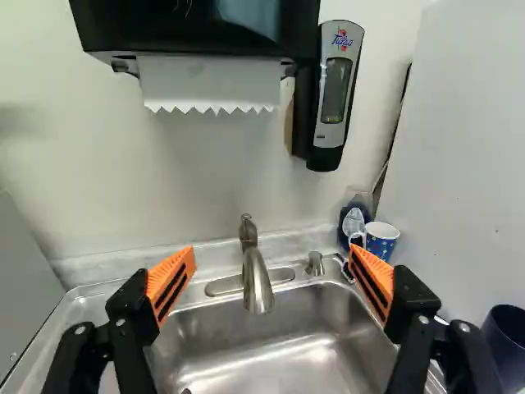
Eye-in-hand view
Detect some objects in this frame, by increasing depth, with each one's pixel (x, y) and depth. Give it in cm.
black paper towel dispenser: [114, 32]; 21.2 cm
white paper towel: [168, 83]; 26.9 cm
metal faucet: [258, 296]; 30.7 cm
blue patterned mug: [380, 239]; 52.1 cm
stainless steel sink: [320, 335]; 60.0 cm

